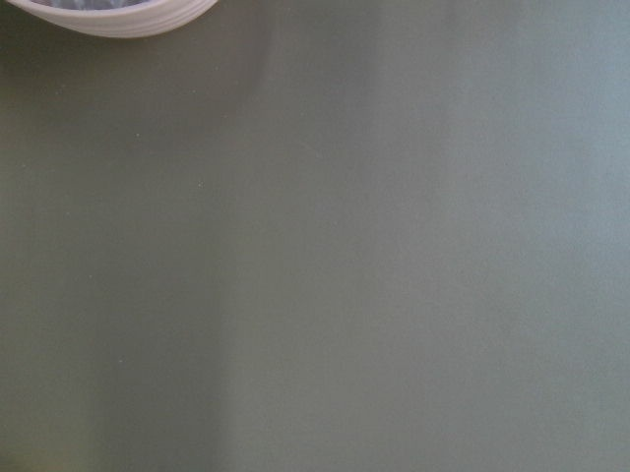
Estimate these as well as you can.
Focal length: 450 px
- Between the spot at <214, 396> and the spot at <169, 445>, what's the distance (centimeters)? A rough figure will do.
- 5 centimeters.
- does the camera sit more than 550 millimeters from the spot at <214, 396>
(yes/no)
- No.
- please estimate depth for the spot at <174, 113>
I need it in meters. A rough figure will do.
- 0.33 meters.
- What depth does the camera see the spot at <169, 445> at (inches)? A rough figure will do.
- 13 inches.
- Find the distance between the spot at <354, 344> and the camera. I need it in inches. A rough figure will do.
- 13 inches.
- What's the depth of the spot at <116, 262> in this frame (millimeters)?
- 328 millimeters.
